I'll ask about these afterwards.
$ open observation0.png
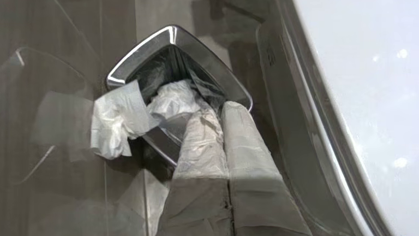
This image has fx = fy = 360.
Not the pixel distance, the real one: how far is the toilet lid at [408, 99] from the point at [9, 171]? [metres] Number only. 0.404
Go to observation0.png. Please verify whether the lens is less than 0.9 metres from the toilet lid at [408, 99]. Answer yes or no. Yes.
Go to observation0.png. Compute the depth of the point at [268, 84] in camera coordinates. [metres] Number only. 0.910
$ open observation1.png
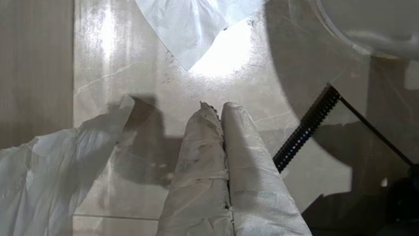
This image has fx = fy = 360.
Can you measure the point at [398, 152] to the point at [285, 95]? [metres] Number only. 0.182
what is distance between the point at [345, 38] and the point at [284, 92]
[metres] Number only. 0.122
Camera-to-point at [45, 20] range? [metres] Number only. 0.430
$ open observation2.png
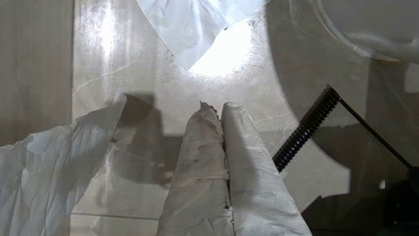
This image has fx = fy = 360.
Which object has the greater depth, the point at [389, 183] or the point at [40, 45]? point at [389, 183]
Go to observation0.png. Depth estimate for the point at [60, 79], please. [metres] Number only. 0.444
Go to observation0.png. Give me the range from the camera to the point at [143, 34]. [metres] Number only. 1.008
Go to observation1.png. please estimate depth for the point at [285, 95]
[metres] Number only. 0.558
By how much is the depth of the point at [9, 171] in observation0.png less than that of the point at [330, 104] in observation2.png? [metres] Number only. 0.254
